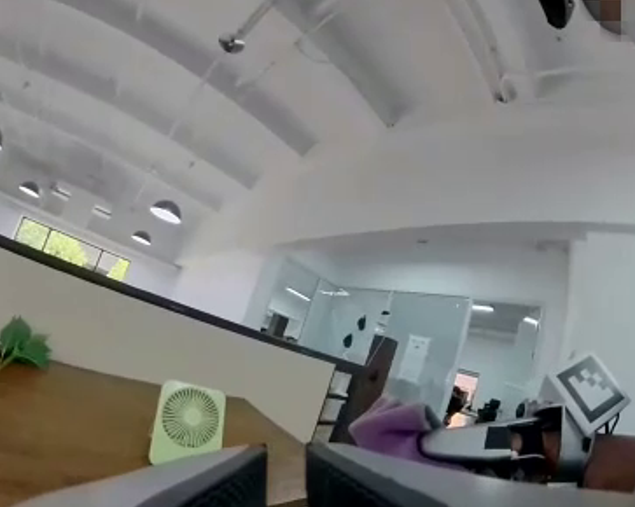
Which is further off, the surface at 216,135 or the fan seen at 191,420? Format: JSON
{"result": "surface at 216,135"}
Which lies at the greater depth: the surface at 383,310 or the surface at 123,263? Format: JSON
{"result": "surface at 123,263"}
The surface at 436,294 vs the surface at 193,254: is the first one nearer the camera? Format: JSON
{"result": true}
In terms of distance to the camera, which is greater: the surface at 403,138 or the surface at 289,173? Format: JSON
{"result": "surface at 289,173"}
